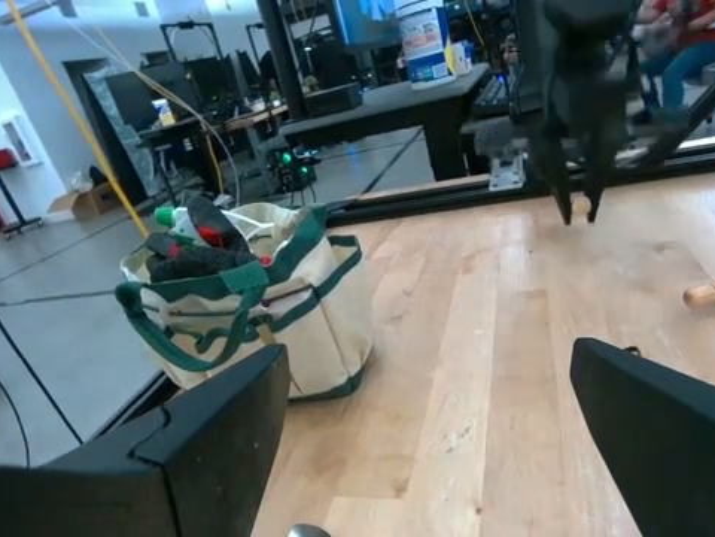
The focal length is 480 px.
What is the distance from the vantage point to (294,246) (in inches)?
12.84

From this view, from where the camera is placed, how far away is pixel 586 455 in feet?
0.920

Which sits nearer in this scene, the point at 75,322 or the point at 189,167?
the point at 75,322

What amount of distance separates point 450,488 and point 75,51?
5820mm

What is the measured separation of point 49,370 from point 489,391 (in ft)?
9.684

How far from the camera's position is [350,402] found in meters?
0.387

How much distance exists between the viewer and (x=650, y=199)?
59.4 centimetres

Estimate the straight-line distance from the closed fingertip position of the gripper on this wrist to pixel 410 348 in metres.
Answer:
0.331

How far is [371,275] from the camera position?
60.4 cm

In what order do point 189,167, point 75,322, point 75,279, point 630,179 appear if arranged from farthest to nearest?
point 189,167
point 75,279
point 75,322
point 630,179

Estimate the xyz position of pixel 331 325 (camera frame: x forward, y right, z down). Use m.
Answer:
(0.345, -0.018, 0.041)

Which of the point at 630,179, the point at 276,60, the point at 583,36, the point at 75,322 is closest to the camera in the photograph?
the point at 583,36

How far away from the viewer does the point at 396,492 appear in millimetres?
294

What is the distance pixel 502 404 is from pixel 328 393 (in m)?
0.134

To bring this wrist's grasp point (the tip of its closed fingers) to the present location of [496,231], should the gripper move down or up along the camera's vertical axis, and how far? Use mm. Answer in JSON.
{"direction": "up", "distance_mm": 68}

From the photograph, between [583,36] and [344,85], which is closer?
[583,36]

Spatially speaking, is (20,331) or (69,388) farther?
(20,331)

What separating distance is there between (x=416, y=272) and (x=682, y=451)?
50.9 centimetres

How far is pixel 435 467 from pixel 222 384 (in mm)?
255

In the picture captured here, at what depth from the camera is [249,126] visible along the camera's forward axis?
455.0 centimetres

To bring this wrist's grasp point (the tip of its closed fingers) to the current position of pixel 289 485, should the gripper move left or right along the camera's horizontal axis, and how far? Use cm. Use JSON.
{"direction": "left", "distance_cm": 6.1}

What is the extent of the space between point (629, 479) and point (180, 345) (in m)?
0.322

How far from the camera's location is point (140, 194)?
4.975 m

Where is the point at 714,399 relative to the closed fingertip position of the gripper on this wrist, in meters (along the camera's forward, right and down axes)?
(-0.038, 0.039, 0.000)

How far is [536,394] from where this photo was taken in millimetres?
337

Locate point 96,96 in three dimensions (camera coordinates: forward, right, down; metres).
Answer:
(4.530, -2.390, -1.576)

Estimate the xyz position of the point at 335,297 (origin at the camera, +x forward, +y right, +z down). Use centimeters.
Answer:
(34.3, -1.5, 2.1)
